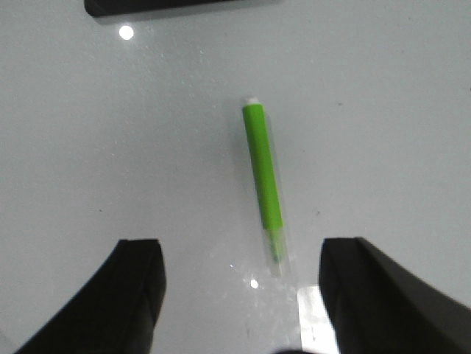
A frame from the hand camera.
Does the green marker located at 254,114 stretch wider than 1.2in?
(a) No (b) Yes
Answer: a
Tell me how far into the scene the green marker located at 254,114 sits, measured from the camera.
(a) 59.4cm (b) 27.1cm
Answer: b
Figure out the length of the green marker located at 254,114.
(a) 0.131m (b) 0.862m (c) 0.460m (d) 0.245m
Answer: a
